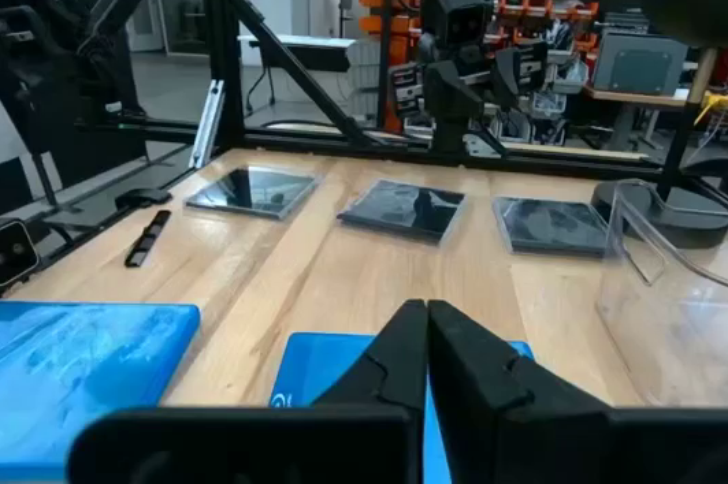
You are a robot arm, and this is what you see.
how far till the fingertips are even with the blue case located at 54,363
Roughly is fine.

13 cm or so.

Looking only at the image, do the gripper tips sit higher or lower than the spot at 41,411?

In the image, the gripper tips appear higher than the spot at 41,411.

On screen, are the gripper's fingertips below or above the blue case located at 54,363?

In the photo, the gripper's fingertips are above the blue case located at 54,363.

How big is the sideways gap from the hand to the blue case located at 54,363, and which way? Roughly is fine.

Maybe 21 cm left.

